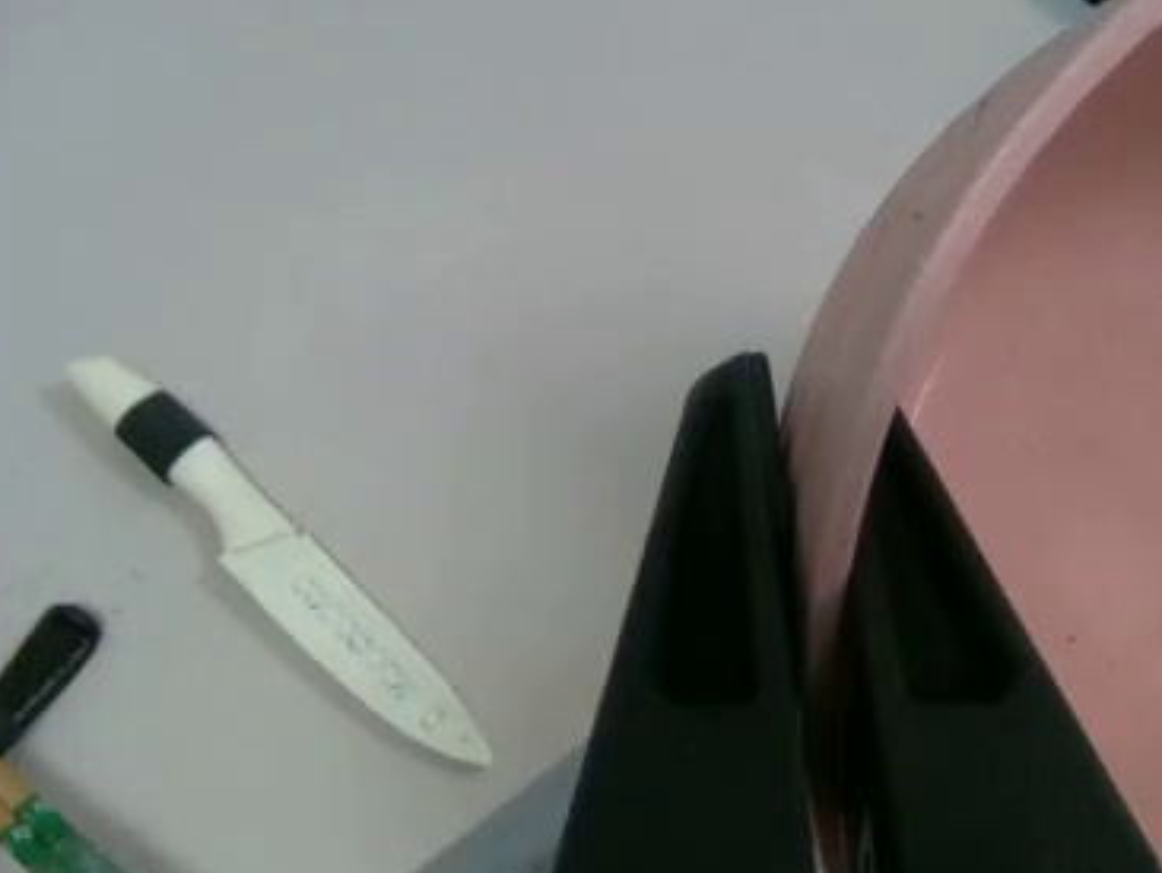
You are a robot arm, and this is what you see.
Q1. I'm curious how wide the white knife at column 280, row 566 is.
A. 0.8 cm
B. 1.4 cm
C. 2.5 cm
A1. C

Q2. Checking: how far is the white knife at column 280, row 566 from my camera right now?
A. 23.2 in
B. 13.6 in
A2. B

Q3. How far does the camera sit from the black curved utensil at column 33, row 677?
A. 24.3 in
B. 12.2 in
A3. B

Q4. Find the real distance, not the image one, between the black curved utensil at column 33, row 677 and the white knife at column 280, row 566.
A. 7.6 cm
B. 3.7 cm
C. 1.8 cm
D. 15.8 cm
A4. A

